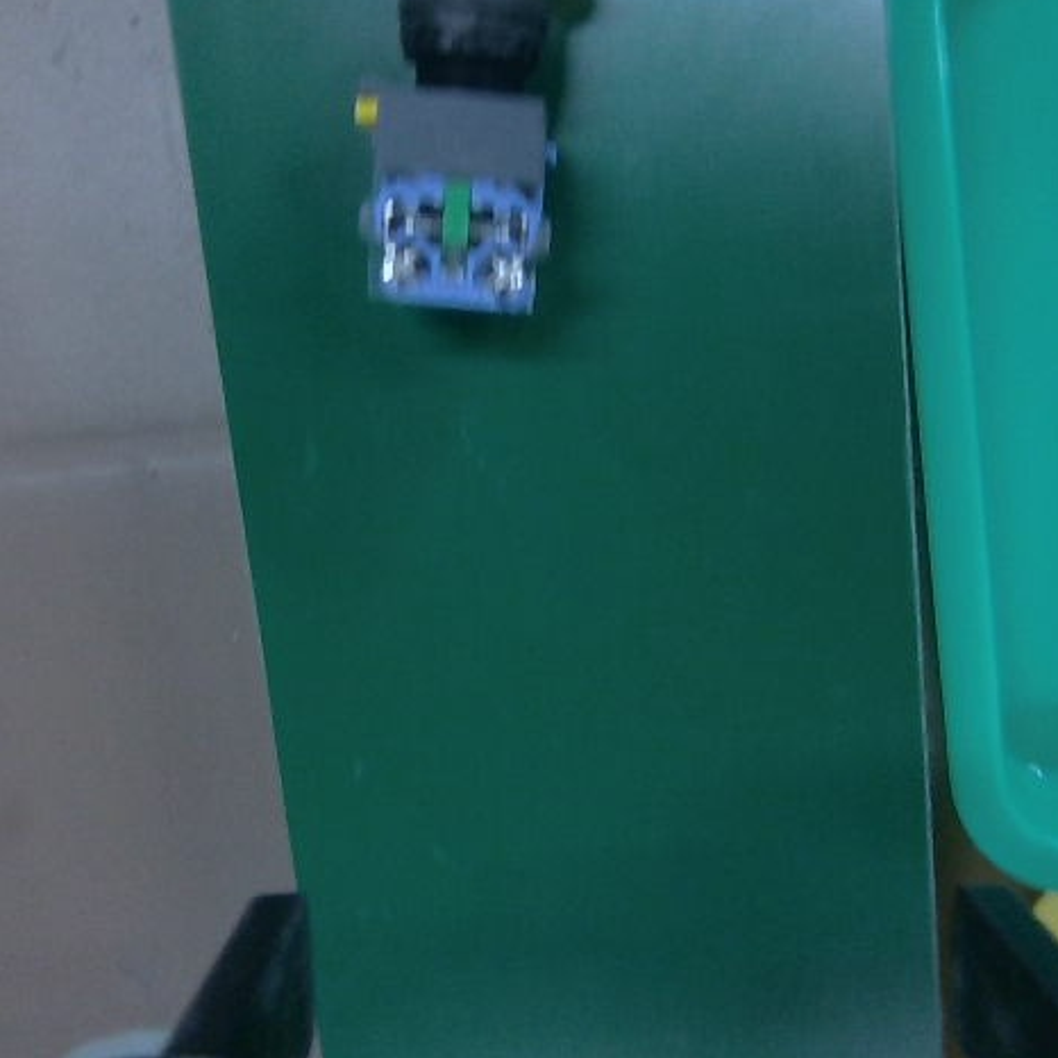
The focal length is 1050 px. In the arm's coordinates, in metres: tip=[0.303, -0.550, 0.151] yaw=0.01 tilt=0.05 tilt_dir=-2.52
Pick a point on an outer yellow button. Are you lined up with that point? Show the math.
Outer yellow button: at (368, 107)
Going straight down, the gripper lands at: (615, 748)
Offset right in the image ~ -0.048 m
Offset up in the image ~ 0.136 m
Image right, in the arm's axes = (cos(yaw), sin(yaw)) = (cos(0.01), sin(0.01)) = (1.000, 0.010)
Image up, in the arm's axes = (-sin(yaw), cos(yaw)) = (-0.010, 1.000)
Move = offset right * image right + offset up * image up = -0.048 * (1.000, 0.010) + 0.136 * (-0.010, 1.000) = (-0.049, 0.136) m
New position = tip + move = (0.303, -0.550) + (-0.049, 0.136) = (0.254, -0.414) m
Length of the move = sqrt((-0.049)**2 + 0.136**2) = 0.145 m
Lined up (within 0.02 m)? 0.145 >= 0.02, so no
